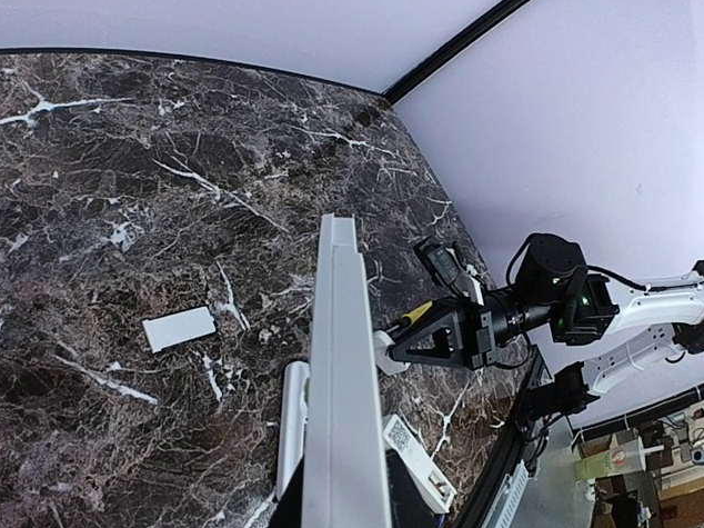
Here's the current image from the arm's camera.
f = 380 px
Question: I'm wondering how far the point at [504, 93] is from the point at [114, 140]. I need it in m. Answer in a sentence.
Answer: A straight line from the point at [114, 140] to the point at [504, 93] would be 0.798 meters long.

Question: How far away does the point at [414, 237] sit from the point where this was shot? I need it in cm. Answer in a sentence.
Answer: The point at [414, 237] lies at roughly 63.3 centimeters from the camera.

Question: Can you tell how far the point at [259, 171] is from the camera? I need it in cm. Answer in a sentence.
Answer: In camera coordinates, the point at [259, 171] has a depth of 43.7 centimeters.

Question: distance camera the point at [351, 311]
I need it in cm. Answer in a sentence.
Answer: Relative to the camera, the point at [351, 311] sits at a depth of 9.9 centimeters.

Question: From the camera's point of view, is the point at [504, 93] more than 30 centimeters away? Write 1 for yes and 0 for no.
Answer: 1

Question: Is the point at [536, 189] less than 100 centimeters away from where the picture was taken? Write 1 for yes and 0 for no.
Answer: 1

